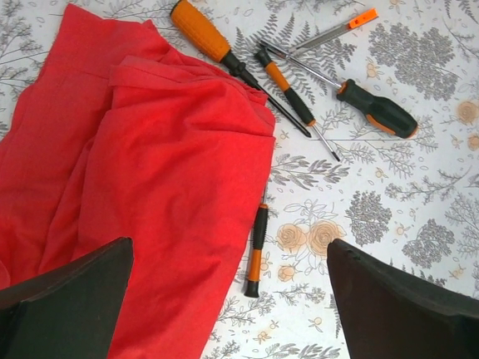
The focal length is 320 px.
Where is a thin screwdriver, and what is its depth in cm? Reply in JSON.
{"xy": [387, 115], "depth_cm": 34.2}
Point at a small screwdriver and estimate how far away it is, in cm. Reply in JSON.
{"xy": [270, 66], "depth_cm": 33.3}
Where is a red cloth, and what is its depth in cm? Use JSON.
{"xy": [137, 141], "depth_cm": 27.3}
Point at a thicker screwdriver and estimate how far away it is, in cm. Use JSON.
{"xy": [195, 25], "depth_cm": 30.3}
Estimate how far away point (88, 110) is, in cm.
28.3
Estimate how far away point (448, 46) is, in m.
0.396
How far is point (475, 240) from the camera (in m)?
0.400
